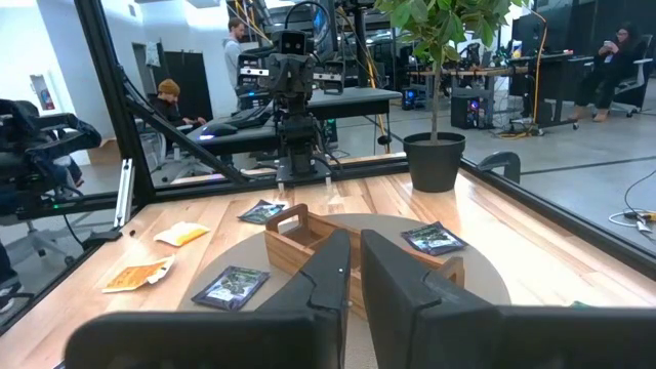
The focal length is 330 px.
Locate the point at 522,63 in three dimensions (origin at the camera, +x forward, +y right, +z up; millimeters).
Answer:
(3974, 2380, 1492)

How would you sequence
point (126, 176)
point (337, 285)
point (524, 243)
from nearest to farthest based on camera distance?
point (337, 285) < point (524, 243) < point (126, 176)

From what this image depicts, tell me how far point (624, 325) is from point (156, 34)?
492.8cm

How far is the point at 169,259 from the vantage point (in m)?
0.496

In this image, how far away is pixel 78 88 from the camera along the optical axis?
406.1 centimetres

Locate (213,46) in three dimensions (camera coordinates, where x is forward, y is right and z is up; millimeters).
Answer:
(4155, -1400, 1760)

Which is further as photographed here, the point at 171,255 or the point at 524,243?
the point at 171,255

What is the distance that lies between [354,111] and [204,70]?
11.828 feet

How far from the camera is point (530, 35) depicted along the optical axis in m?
4.080

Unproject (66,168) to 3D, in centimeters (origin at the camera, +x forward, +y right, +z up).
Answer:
(78.7, -62.0, 4.3)

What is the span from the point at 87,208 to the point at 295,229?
1.883ft

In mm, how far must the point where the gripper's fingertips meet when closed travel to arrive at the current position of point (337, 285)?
42

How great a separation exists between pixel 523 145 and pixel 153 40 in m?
4.607

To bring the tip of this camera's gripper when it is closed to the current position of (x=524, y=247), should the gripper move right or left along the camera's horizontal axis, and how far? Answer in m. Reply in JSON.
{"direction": "right", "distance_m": 0.254}

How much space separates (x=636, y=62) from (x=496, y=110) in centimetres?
154.5

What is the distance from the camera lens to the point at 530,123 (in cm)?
407.0

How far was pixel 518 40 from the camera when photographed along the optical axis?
4.222 metres

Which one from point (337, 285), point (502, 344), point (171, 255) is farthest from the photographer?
point (171, 255)

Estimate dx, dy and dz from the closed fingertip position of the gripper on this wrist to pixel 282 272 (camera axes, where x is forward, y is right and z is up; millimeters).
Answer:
(327, -67, -94)

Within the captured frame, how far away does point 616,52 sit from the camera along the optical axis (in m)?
3.919

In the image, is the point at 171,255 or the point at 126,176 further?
the point at 126,176

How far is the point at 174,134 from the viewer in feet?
2.310

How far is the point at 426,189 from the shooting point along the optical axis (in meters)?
0.646

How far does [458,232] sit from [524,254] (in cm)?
9.3

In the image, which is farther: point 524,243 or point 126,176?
point 126,176

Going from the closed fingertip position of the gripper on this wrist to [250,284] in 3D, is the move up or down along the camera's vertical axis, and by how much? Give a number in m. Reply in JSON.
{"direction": "down", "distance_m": 0.103}

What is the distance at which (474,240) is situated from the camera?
466mm
